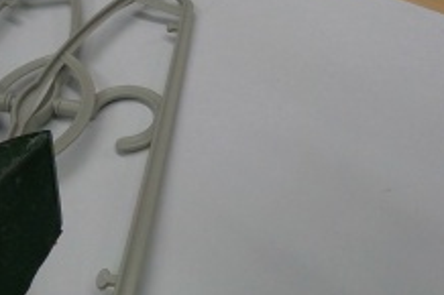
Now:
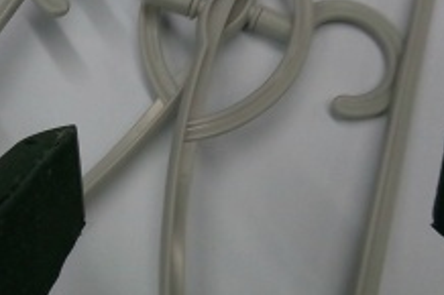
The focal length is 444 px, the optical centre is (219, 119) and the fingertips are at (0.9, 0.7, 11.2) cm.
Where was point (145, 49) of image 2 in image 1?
out of view
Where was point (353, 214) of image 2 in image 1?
[133, 206]
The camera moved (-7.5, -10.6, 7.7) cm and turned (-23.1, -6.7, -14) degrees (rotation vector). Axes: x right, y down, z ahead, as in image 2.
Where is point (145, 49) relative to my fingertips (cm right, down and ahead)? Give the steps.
Same point in image 1: out of view, so can't triangulate
Estimated depth ≈ 20.6 cm
Right of the camera = (x - centre x) · depth / focal length = (145 - 219) · 20.6 / 444 = -3.4 cm
Down from the camera = (y - centre y) · depth / focal length = (49 - 119) · 20.6 / 444 = -3.2 cm
From the fingertips = (right, down, depth) - fingertips = (-3.4, -3.2, 20.6) - (0.9, 0.7, 11.2) = (-4.3, -3.9, 9.4) cm
If I closed now, would that point be between the fingertips? no
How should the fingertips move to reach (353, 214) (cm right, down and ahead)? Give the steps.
Same point in image 1: (133, 206)
Lens distortion: small
With the camera's turn undone = (133, 206) rotated by (23.1, 6.7, 14) degrees = (189, 9)
Shift in y = 9 - 214 = -205 px
Pixels from centre = 9 - 119 = -110 px
Depth = (focal length · move down - pixels from centre · move ahead) / shift = (444 · (-10.6) - (-110) · 7.7) / (-205) = (-4706.4 - (-847)) / (-205) = -3859.4 / (-205) = 18.8 cm
Right of the camera = (x - centre x) · depth / focal length = (353 - 219) · 18.8 / 444 = 5.7 cm
Down from the camera = (y - centre y) · depth / focal length = (214 - 119) · 18.8 / 444 = 4.0 cm
From the fingertips = (right, down, depth) - fingertips = (5.7, 4.0, 18.8) - (0.9, 0.7, 11.2) = (4.8, 3.3, 7.6) cm
If I closed now, would that point be between the fingertips? no
